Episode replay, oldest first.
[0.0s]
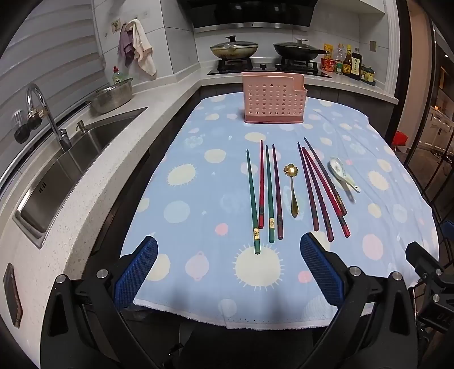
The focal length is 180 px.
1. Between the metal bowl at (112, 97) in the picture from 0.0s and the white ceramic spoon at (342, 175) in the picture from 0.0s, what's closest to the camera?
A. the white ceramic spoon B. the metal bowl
A. the white ceramic spoon
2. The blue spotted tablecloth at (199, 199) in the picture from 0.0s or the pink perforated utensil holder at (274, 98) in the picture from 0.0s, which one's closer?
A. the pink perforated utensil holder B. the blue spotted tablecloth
B. the blue spotted tablecloth
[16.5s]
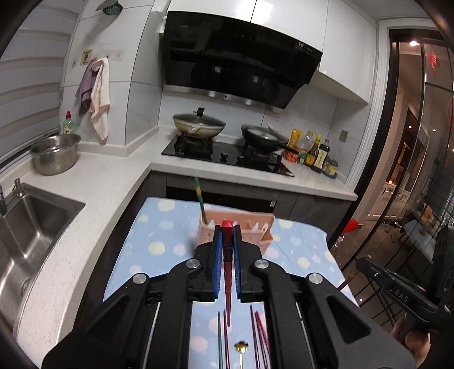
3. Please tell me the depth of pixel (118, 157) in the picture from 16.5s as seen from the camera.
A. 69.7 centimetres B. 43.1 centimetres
A. 69.7 centimetres
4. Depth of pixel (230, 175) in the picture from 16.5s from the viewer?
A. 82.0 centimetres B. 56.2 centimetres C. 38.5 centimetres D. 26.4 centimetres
A. 82.0 centimetres
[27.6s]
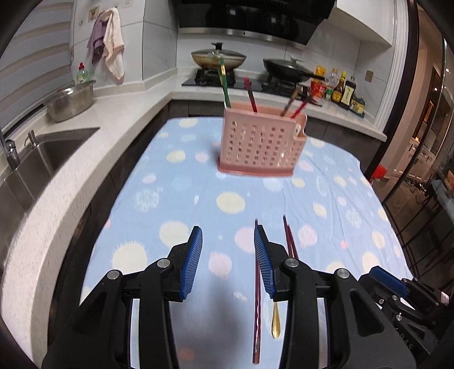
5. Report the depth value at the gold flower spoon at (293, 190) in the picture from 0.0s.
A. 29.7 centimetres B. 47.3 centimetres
A. 29.7 centimetres
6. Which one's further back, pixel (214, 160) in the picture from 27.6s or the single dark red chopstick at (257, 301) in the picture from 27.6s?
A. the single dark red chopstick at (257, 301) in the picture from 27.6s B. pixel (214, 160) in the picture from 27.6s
B. pixel (214, 160) in the picture from 27.6s
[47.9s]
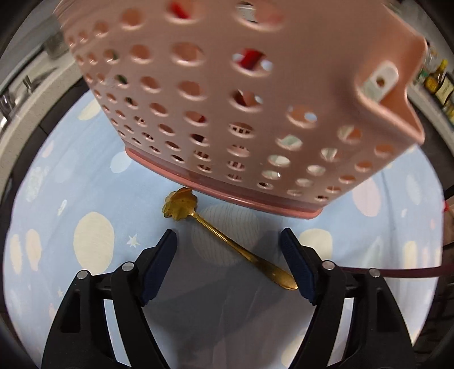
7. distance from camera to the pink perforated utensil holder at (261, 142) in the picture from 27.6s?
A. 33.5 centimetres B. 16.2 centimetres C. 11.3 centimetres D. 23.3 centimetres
A. 33.5 centimetres
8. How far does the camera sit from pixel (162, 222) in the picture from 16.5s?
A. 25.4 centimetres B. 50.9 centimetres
B. 50.9 centimetres
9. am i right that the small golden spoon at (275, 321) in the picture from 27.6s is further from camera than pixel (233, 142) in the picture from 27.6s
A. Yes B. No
B. No
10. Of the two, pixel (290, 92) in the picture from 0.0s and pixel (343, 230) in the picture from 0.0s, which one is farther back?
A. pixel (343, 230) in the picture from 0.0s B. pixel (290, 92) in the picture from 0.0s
B. pixel (290, 92) in the picture from 0.0s
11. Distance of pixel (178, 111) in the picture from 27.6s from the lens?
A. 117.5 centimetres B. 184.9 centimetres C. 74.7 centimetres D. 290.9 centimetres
C. 74.7 centimetres
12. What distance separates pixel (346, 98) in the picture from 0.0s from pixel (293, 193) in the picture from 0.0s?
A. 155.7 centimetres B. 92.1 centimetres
B. 92.1 centimetres
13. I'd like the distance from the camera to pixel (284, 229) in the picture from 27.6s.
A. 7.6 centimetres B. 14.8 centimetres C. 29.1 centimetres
C. 29.1 centimetres
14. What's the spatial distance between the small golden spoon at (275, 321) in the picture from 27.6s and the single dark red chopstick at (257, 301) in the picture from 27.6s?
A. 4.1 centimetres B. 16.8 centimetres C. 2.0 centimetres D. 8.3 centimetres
A. 4.1 centimetres
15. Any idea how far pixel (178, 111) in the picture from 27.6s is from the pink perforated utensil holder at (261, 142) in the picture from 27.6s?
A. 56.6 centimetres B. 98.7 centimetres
A. 56.6 centimetres
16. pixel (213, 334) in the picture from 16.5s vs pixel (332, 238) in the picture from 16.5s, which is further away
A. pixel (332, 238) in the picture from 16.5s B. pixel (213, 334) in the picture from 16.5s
A. pixel (332, 238) in the picture from 16.5s
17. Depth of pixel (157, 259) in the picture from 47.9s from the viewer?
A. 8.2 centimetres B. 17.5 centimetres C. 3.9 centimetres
A. 8.2 centimetres
